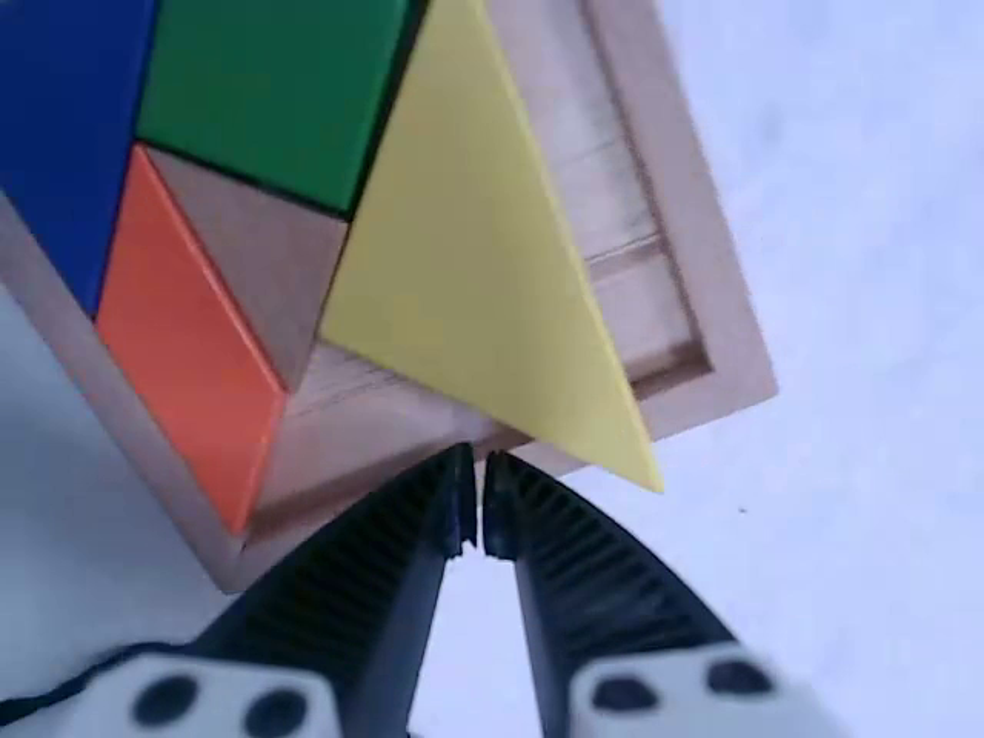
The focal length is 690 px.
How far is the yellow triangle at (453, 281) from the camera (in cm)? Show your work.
True size ≈ 4.8 cm
Edges: (320, 332), (571, 236)
Size in pixels = √((571 − 320)² + (332 − 236)²) = 269 px
Depth = focal length × true size / size in pixels = 690 × 4.8 / 269 = 12.3 cm
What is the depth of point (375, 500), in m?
0.110
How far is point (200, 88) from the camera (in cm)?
10.9
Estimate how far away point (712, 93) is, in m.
0.118
